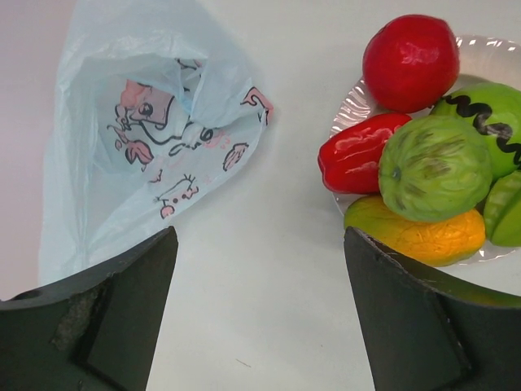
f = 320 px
1. tcp to the bumpy green fruit at pixel (435, 175) along the approach axis, how far
1.9 in
2. How far does the hand need to go straight ahead to be even with the red pepper?
4.7 in
3. To grab the plate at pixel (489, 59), do I steer left or right?
right
4. Is the bag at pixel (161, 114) positioned less than 30 in from the arm's fingertips?
yes
5. Does the bumpy green fruit at pixel (435, 175) lie left or right of the jaws?
right
6. I need to center on the red pepper. Shift left or right?
right
